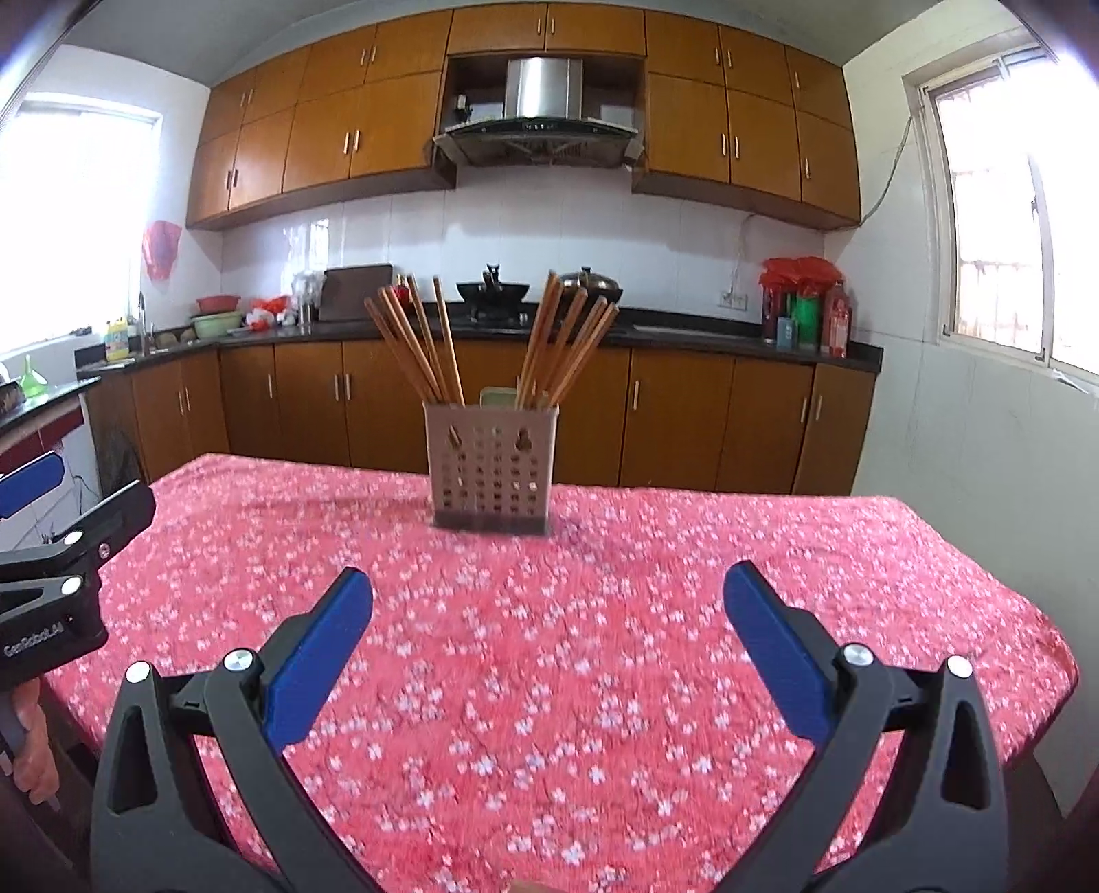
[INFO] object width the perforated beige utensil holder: 127 millimetres
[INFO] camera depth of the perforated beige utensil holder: 425 millimetres
